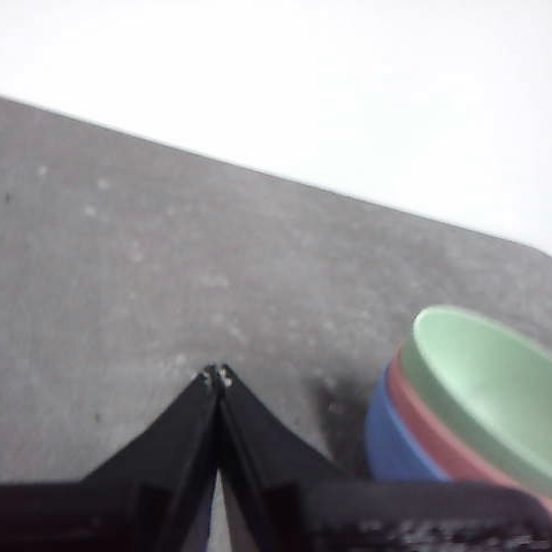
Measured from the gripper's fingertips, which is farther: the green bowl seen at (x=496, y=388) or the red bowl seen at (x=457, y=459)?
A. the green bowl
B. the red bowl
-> A
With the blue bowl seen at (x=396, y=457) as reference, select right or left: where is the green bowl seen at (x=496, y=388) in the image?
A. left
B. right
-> B
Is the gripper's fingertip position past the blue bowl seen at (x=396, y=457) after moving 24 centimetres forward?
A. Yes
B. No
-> A
